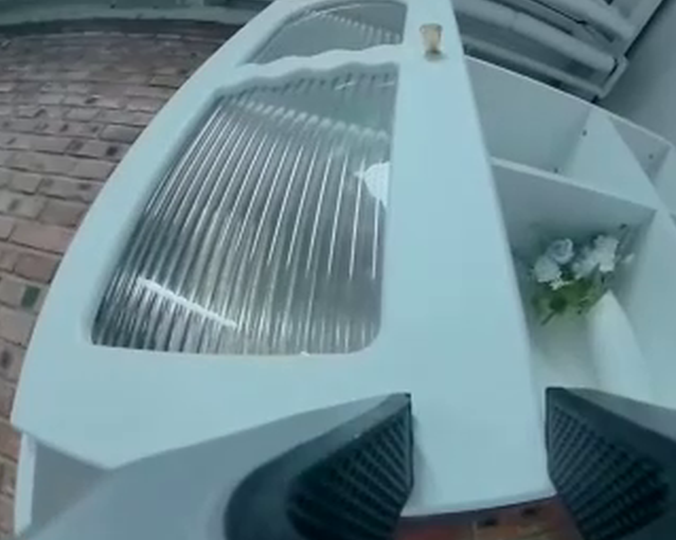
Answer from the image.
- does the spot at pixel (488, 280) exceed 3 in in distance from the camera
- yes
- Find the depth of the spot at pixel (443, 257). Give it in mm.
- approx. 122 mm
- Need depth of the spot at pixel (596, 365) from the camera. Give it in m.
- approx. 0.355 m
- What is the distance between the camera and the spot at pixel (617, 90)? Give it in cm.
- approx. 96.7 cm
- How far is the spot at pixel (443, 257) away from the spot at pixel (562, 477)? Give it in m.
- approx. 0.089 m
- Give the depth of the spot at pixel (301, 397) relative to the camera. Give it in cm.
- approx. 12.0 cm
